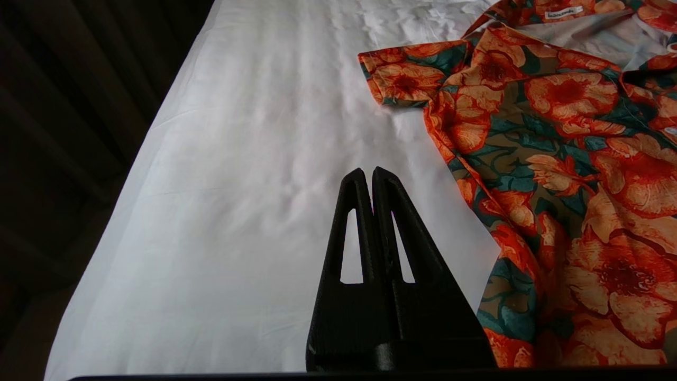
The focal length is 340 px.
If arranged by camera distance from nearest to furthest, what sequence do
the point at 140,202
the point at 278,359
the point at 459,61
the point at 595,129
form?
the point at 278,359 < the point at 140,202 < the point at 595,129 < the point at 459,61

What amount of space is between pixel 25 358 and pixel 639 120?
1.239 m

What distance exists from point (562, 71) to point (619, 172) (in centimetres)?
20.9

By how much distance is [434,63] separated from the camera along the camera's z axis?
543 mm

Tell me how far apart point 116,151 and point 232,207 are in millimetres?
1111

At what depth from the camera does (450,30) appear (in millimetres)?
622

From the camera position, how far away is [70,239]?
95.4 centimetres

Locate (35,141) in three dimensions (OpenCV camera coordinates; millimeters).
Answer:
(-749, -141, 854)

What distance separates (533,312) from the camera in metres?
0.247

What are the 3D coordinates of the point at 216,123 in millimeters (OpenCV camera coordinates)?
(-153, -95, 438)

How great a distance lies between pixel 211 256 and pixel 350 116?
0.861 ft

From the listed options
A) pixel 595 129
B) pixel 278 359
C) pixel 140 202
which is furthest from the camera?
pixel 595 129

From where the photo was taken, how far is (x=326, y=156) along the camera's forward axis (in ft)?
1.300

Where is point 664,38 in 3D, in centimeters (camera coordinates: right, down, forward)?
(48.4, -23.5, 50.2)

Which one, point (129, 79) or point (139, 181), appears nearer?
point (139, 181)

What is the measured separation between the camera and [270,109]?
467 mm

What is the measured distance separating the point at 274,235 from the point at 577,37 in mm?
566

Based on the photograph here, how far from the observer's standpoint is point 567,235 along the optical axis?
1.015ft

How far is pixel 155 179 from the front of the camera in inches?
14.09

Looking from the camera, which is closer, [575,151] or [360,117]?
[575,151]

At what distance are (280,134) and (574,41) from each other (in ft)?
1.559

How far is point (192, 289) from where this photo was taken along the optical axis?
27.6 centimetres

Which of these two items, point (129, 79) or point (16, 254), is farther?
point (129, 79)
